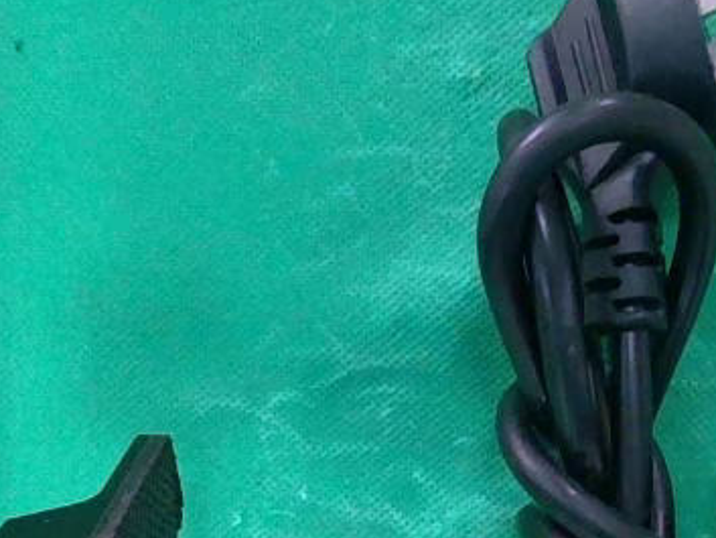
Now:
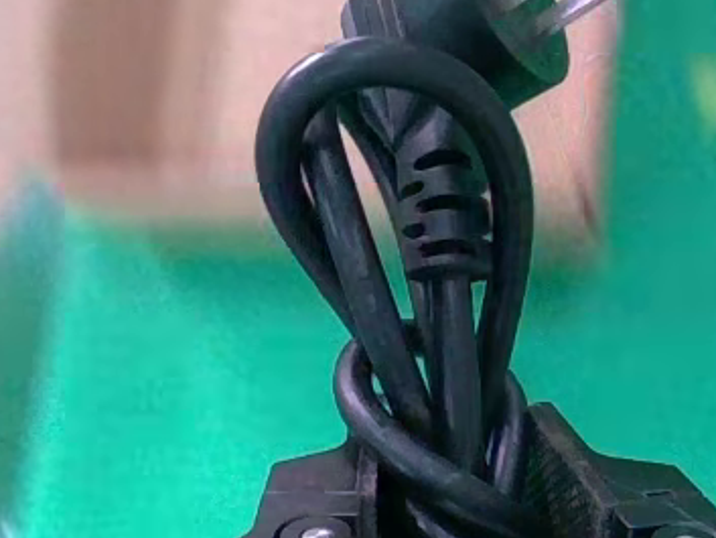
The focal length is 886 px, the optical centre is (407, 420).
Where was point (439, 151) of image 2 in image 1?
moved
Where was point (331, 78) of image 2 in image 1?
moved
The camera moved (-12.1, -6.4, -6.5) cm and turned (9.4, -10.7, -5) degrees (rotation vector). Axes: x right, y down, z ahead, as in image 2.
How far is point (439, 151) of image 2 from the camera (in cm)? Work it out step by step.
Match in image 1: it moved, so can't triangulate
Estimated depth: about 13.4 cm
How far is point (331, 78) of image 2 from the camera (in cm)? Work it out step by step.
Match in image 1: it moved, so can't triangulate
Estimated depth: about 12.6 cm
